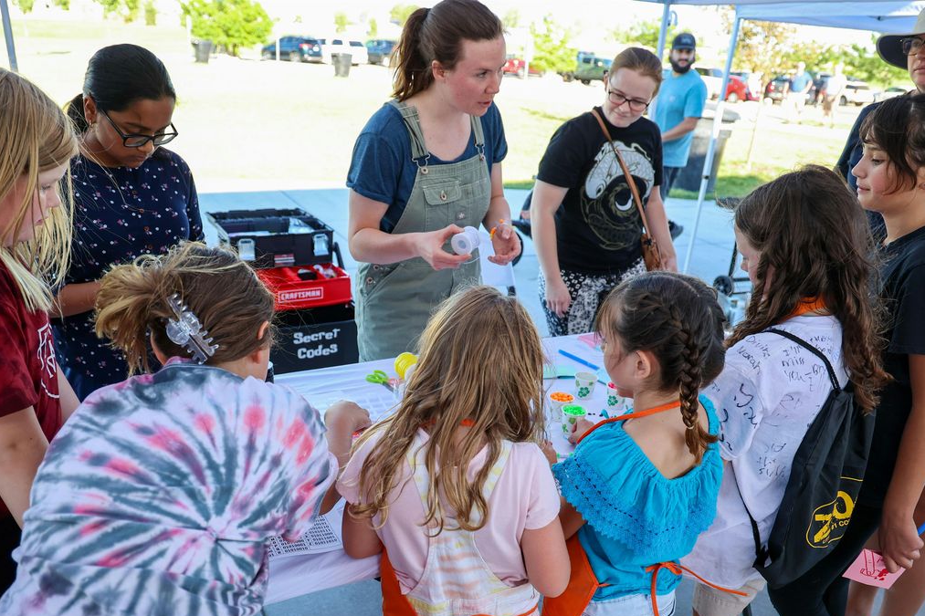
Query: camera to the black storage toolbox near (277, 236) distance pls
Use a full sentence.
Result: The black storage toolbox near (277, 236) sits 2.765 meters from the camera.
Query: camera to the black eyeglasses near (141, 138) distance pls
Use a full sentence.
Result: The black eyeglasses near (141, 138) sits 1.839 meters from the camera.
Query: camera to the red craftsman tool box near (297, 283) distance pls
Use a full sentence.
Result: The red craftsman tool box near (297, 283) sits 2.683 meters from the camera.
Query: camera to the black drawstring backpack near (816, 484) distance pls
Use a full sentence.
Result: The black drawstring backpack near (816, 484) sits 1.668 meters from the camera.
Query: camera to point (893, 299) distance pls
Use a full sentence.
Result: Point (893, 299) sits 1.735 meters from the camera.
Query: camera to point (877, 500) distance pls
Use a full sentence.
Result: Point (877, 500) sits 1.856 meters from the camera.
